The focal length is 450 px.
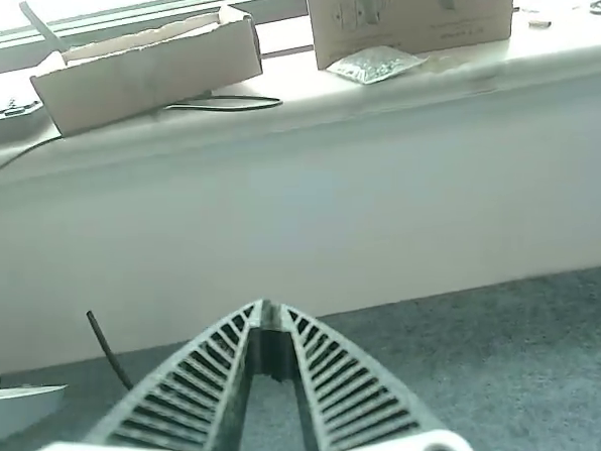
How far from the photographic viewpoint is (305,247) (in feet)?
1.58

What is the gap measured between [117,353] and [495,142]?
1.571 feet

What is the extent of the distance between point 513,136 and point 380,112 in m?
0.14

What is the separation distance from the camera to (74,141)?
0.37 m

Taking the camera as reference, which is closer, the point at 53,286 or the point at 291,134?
the point at 291,134

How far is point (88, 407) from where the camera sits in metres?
0.49

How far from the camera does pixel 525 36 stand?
1.341 feet

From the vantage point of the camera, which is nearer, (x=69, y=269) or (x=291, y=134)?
(x=291, y=134)

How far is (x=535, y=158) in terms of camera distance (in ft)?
1.43

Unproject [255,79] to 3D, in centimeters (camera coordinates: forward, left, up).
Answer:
(42.5, 4.2, 13.7)

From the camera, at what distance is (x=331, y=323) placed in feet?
1.72

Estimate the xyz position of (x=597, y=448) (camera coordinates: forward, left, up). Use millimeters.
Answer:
(350, -233, -175)

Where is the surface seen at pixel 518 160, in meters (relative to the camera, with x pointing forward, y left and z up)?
(0.436, -0.211, 0.063)

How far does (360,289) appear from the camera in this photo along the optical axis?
0.51 metres

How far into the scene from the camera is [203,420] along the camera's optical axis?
8.5 cm

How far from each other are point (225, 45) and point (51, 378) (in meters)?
0.43

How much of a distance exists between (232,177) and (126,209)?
110 mm

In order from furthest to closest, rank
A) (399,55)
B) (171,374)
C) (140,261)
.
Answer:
(140,261), (399,55), (171,374)

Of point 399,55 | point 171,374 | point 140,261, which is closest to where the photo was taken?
point 171,374

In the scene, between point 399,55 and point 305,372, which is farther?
point 399,55

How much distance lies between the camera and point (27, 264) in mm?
481

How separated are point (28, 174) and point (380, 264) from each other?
0.34 metres

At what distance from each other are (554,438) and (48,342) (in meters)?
0.53
